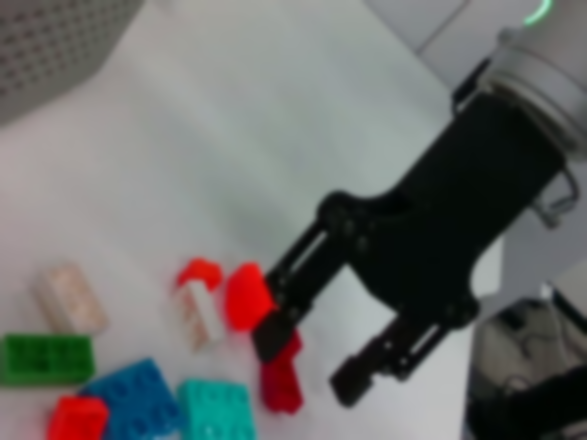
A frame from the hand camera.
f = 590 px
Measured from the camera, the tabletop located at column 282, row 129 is 459 mm away.
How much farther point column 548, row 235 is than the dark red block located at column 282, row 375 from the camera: 628 mm.
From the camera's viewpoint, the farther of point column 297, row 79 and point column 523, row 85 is point column 297, row 79.
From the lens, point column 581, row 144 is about 220 mm away.
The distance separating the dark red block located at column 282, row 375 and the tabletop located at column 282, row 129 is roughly 226 mm.
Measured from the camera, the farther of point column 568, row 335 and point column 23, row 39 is point column 568, row 335.
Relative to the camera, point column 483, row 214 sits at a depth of 229 mm.
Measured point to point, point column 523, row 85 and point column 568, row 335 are 2500 mm apart.
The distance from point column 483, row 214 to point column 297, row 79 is 341 mm.
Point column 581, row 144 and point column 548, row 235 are 751 mm apart.
